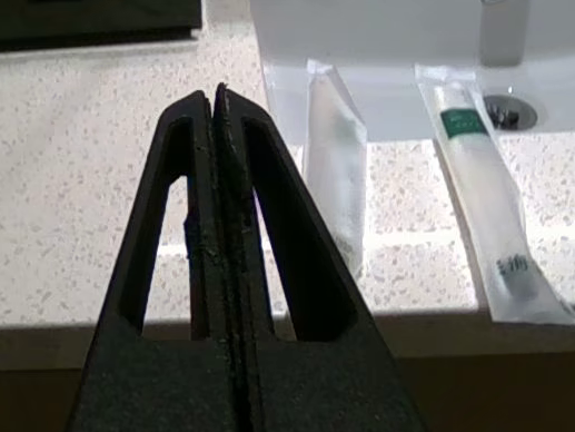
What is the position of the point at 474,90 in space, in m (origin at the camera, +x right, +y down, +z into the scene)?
(0.117, -0.081, 0.487)

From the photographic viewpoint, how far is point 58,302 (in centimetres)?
35.8

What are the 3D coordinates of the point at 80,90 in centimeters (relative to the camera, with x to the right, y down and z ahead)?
(-14.6, -8.8, 49.1)

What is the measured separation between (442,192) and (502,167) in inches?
1.33

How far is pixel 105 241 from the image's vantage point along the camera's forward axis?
1.284 ft

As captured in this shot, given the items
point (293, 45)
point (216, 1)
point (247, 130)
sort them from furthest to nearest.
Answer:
point (293, 45)
point (216, 1)
point (247, 130)

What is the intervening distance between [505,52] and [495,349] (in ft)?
1.489

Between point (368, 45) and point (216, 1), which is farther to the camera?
point (368, 45)

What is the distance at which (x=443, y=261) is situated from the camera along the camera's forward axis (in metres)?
0.388

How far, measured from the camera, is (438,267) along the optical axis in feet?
1.262

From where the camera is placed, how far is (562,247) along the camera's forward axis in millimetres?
398

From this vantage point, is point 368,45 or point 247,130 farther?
point 368,45

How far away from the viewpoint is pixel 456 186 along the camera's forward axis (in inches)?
16.42

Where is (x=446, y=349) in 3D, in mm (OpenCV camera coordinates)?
(76, 65, 388)

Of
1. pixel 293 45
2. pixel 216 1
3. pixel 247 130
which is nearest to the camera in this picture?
pixel 247 130

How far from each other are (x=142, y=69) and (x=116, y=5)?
0.173ft

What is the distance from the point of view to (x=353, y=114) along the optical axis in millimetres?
470

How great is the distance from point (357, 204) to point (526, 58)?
0.444 m

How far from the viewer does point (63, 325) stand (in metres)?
0.350

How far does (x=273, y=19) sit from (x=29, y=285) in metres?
0.427

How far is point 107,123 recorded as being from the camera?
18.33 inches

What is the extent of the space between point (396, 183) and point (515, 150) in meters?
0.077
